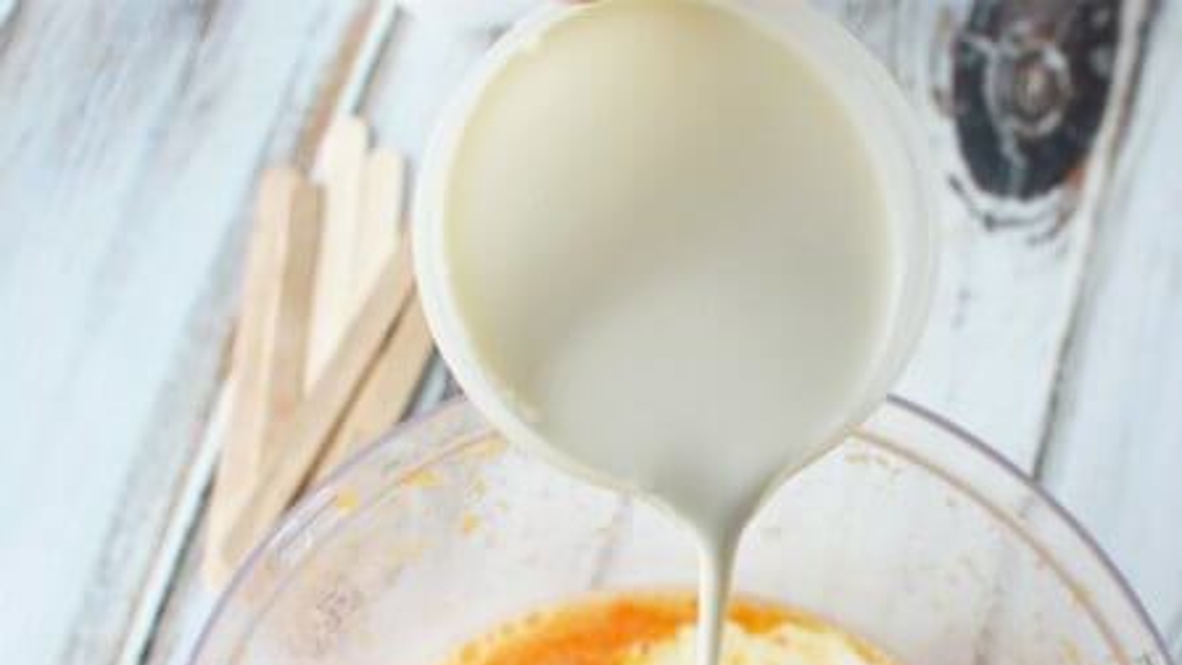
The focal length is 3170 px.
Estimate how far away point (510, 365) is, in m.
0.563
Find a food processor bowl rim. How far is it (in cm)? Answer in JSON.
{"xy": [320, 497], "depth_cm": 64.6}
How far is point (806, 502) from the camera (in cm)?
69.1
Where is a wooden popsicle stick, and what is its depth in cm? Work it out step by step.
Position in the image: (265, 339)
Opposite edges: (217, 576), (296, 175)
Span in pixels = √((296 − 217)² + (576 − 175)²) = 409 px
Real span ≈ 9.1 cm
Depth = focal length × real span ÷ span in pixels = 3170 × 9.1 ÷ 409 = 70.5 cm
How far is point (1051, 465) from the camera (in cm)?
70.5
